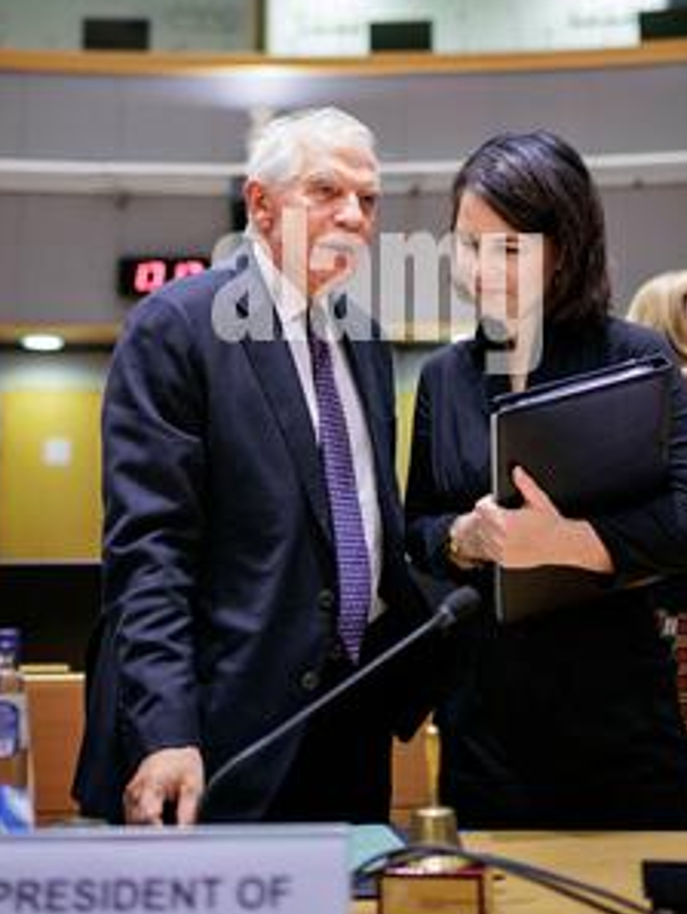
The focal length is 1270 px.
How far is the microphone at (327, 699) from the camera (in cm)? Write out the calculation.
Opposite edges: (203, 797), (476, 591)
Real size parallel to the image plane ≈ 28.6 cm
Size in pixels = √((476 − 203)² + (797 − 591)²) = 342 px
Distance from the camera = focal length × real size / size in pixels = 1270 × 28.6 / 342 = 106.2 cm
